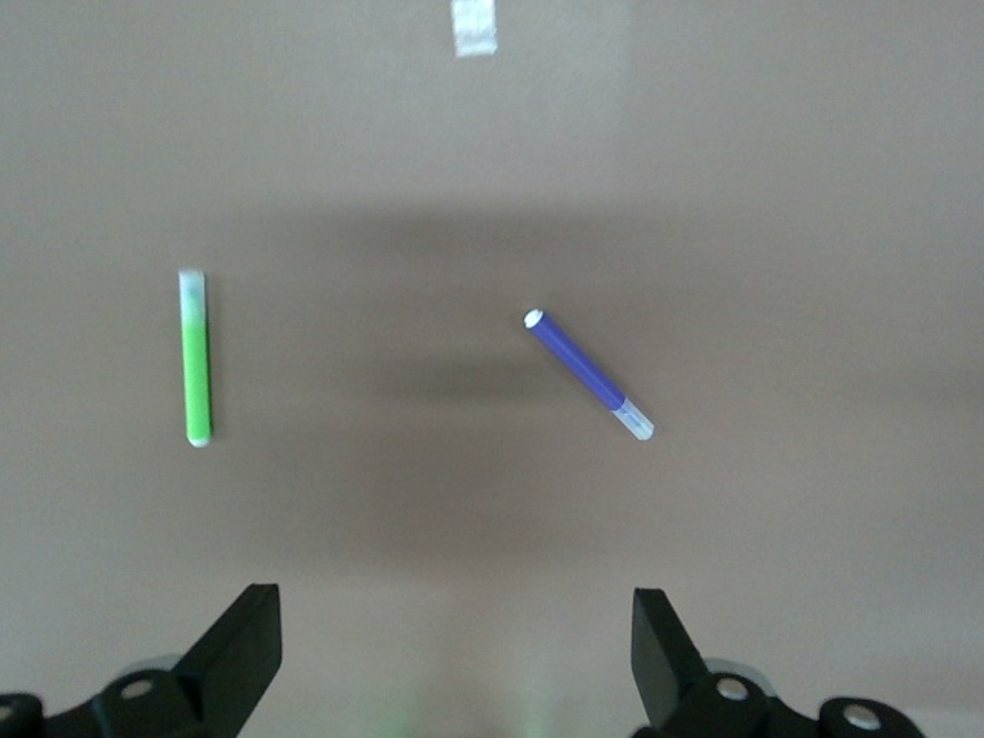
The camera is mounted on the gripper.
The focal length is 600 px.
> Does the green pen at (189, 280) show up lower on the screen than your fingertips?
nope
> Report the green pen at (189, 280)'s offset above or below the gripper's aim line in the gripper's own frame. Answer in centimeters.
10.6 up
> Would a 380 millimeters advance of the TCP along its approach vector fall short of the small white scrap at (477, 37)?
nope
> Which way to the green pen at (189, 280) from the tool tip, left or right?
left
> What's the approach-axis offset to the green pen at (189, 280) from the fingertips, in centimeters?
24.9
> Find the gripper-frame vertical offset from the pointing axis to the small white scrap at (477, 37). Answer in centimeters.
24.3 up
